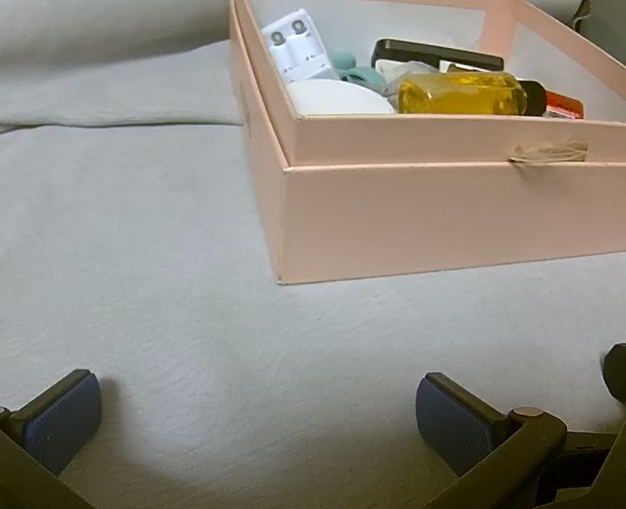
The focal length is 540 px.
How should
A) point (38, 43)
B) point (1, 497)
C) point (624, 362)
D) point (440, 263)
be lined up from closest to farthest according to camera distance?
point (1, 497)
point (624, 362)
point (440, 263)
point (38, 43)

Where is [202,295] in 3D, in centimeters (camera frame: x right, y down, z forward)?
(-4.0, 1.5, 19.4)

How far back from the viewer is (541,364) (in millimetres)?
179

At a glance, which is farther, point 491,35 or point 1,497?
point 491,35

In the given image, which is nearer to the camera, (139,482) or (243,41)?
(139,482)

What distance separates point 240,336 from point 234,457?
4.6 cm

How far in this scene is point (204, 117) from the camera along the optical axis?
298 millimetres

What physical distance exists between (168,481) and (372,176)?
11.2 centimetres

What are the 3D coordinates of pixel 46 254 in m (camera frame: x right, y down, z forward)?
(-0.108, 0.000, 0.204)

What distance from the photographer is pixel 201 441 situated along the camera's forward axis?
147 millimetres

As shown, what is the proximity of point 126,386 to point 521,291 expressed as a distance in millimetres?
152

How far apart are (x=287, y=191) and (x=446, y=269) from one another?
78 millimetres

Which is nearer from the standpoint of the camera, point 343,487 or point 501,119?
point 343,487

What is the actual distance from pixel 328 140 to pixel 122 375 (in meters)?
0.10

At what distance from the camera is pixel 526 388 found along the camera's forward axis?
17.0 cm

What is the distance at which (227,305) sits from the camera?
0.19 metres

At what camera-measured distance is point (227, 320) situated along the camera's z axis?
0.610 feet

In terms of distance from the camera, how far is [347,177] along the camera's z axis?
0.573ft

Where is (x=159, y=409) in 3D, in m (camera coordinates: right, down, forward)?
(-0.045, 0.046, 0.154)

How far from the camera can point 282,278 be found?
7.86 inches

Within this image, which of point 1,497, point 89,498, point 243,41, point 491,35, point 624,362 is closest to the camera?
point 1,497

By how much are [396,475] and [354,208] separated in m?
0.09

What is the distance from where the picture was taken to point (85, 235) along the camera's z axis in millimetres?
216
